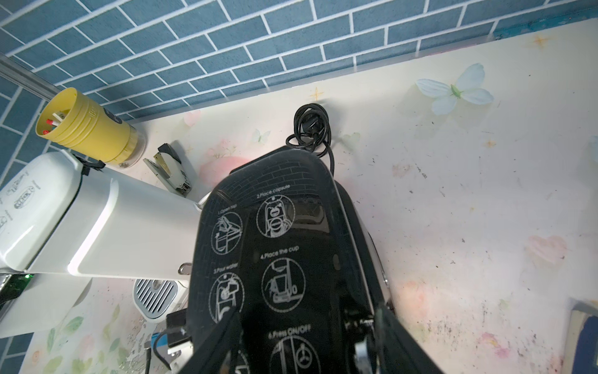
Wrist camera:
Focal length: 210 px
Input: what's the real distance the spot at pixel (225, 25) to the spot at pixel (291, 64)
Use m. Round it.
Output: ~0.15 metres
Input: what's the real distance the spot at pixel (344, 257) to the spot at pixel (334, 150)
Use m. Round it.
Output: ~0.33 metres
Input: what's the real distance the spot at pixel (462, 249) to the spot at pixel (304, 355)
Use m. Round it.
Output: ~0.30 metres
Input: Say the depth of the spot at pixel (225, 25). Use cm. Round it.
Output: ~41 centimetres
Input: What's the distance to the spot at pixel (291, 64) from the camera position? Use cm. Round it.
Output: ~48 centimetres
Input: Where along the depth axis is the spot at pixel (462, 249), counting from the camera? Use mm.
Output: ~289 millimetres
